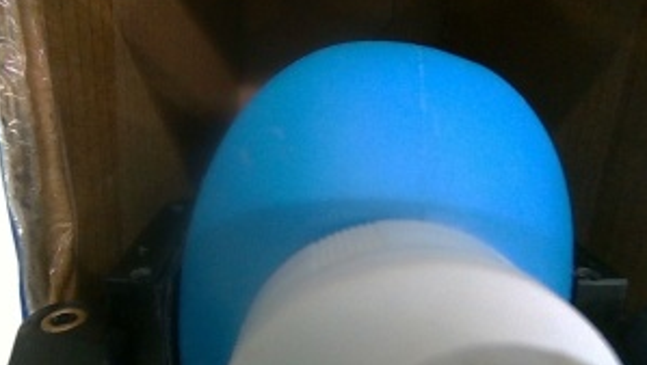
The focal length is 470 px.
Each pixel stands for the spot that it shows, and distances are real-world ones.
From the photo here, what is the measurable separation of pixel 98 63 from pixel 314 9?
149 millimetres

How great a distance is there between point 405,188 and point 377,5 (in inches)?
6.31

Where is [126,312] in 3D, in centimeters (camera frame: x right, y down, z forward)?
(-3.3, 2.2, 7.6)

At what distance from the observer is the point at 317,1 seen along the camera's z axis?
0.21 meters

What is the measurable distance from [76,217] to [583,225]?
3.59 inches

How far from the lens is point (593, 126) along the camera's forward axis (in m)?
0.10

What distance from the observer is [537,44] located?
0.12 metres

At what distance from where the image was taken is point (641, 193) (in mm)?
84

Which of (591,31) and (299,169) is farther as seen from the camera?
(591,31)

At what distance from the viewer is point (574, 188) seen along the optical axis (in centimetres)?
9.7

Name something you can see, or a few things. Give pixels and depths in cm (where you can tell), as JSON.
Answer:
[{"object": "white cap", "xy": [420, 359]}, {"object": "blue bottle", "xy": [377, 197], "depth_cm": 7.4}, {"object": "brown box walls", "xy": [74, 132], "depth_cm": 7.0}]

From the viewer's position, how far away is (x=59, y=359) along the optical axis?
6.3 cm

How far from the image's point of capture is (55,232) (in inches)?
2.65

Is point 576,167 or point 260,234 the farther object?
point 576,167

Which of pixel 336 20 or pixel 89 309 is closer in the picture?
pixel 89 309

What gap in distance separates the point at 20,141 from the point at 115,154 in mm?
20

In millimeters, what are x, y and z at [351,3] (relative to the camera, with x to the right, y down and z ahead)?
(12, -80, 212)

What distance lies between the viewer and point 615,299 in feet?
0.26
